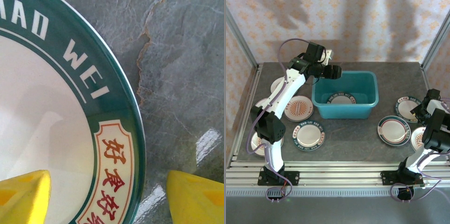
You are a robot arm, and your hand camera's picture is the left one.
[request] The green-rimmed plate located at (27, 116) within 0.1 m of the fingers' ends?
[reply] yes
